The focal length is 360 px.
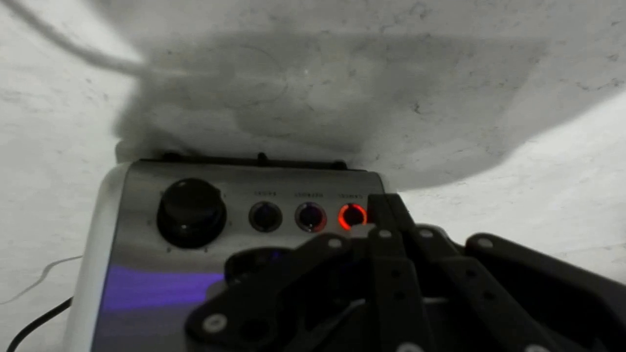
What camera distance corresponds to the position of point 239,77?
163 mm

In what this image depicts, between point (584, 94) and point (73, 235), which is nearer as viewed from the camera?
point (584, 94)

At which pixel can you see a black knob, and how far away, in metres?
[190,213], 0.155 metres

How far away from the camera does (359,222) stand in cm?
19.0

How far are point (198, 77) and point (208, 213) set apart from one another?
0.201ft

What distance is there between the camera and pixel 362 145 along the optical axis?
221 mm

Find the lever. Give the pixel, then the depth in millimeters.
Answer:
[254,261], 156 millimeters

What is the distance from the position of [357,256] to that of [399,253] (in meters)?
0.02

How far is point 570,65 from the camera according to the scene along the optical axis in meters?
0.17

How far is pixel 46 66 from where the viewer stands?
149mm

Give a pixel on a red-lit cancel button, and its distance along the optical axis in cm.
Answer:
(352, 216), 19.1 cm

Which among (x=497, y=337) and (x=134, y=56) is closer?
(x=497, y=337)

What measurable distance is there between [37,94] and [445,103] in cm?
19.6

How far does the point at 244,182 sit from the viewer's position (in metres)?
0.19

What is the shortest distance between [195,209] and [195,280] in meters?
0.03

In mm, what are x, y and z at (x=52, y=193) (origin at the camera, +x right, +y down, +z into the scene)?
(-177, 11, 241)

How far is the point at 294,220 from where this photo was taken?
7.16 inches

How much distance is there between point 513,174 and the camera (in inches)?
10.55

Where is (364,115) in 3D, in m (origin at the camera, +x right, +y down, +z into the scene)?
(0.026, -0.033, 0.195)

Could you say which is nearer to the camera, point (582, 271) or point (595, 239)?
point (582, 271)
